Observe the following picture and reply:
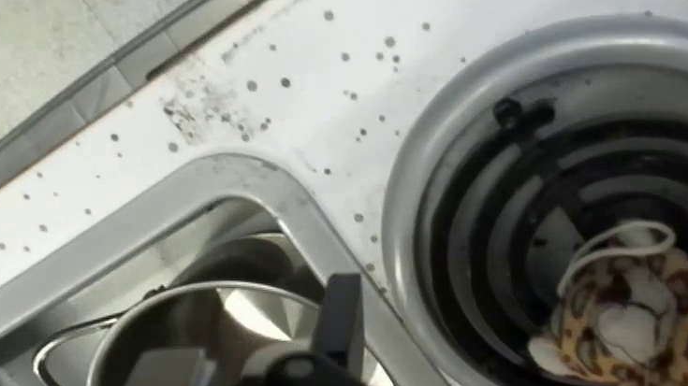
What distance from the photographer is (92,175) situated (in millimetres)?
239

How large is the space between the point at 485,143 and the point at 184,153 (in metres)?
0.10

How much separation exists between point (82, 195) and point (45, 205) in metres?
0.01

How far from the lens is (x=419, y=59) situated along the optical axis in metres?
0.20

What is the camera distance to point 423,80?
0.20 m

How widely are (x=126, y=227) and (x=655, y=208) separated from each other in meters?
0.17

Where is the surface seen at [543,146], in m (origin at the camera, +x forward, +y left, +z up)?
(0.185, -0.055, 0.013)

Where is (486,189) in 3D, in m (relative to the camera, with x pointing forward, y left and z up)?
(0.194, -0.041, 0.001)

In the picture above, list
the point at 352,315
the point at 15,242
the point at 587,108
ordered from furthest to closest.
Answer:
the point at 15,242 > the point at 587,108 > the point at 352,315

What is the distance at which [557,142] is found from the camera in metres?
0.18

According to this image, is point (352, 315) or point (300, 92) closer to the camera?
point (352, 315)

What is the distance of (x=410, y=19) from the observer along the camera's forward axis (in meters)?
0.19

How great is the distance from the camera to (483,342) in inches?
8.46

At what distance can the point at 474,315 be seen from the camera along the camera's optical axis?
21.2 centimetres

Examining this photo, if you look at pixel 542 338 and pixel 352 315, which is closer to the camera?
pixel 352 315

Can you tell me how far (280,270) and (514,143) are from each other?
105mm

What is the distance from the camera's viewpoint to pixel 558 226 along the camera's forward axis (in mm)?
197
